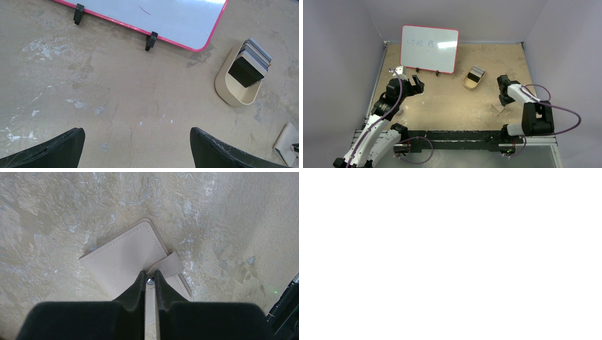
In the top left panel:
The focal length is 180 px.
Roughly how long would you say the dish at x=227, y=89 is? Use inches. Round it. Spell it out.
seven inches
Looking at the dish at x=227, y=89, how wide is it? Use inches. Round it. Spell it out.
four inches
